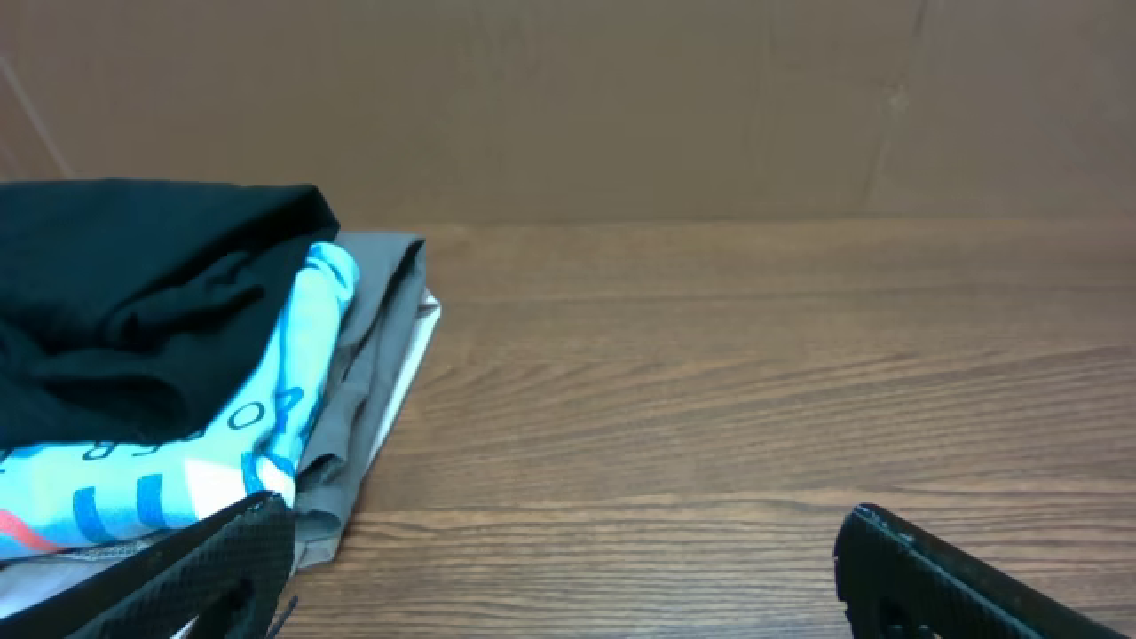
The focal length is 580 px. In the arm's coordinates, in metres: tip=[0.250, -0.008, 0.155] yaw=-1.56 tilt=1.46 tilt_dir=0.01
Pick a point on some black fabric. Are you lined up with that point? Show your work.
Black fabric: at (151, 265)
Going straight down, the gripper lands: below the picture
Offset right in the picture ≈ -0.197 m
Offset up in the picture ≈ 0.179 m
Picture right, in the arm's axes = (cos(yaw), sin(yaw)) = (cos(-1.56), sin(-1.56)) = (0.011, -1.000)
Picture up, in the arm's axes = (-sin(yaw), cos(yaw)) = (1.000, 0.011)
Move = offset right * picture right + offset up * picture up = -0.197 * (0.011, -1.000) + 0.179 * (1.000, 0.011) = (0.177, 0.199) m
Goal = tip + move = (0.250, -0.008) + (0.177, 0.199) = (0.427, 0.191) m
Length of the move = sqrt(0.177^2 + 0.199^2) = 0.266 m
Lined up (within 0.02 m)? 0.266 >= 0.02, so no
